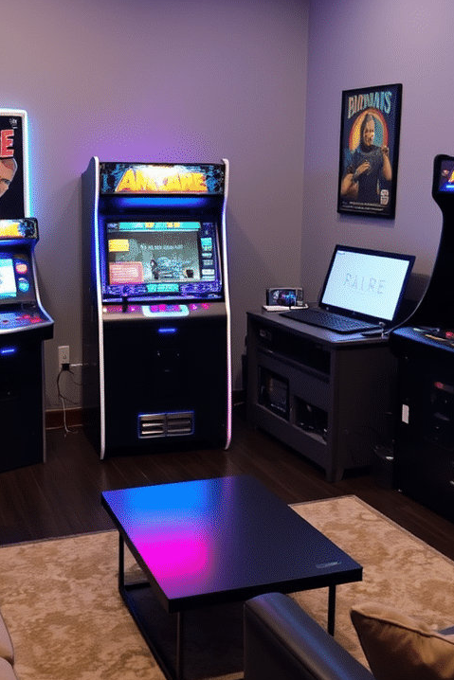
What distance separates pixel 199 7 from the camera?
5.05 m

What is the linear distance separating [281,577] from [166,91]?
3463mm

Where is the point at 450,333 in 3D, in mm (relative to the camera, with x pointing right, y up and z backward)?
(1034, 33, -3865)

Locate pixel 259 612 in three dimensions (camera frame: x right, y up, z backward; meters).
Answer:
(0.06, -0.55, -1.71)

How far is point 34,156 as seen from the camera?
4783 mm

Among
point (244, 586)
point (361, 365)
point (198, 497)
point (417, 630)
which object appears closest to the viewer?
point (417, 630)

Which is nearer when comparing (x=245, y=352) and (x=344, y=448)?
(x=344, y=448)

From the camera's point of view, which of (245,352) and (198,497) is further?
(245,352)

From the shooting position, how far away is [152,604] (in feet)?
10.0

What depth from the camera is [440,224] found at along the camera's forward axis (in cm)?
436

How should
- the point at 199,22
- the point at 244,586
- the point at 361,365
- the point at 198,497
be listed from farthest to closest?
the point at 199,22, the point at 361,365, the point at 198,497, the point at 244,586

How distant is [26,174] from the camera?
4.63 m

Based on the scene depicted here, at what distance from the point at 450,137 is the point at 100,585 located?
2777mm

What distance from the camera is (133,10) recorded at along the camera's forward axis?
488 cm

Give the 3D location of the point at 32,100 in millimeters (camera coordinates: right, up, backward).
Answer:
(-1133, 1396, -4730)

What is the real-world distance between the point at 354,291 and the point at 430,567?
1.84 meters

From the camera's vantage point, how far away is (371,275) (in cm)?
465

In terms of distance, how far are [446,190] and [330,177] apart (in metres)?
1.63

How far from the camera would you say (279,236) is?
5.58 m

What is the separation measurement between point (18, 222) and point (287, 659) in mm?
3290

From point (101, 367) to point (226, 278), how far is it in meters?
0.86

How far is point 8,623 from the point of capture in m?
2.93
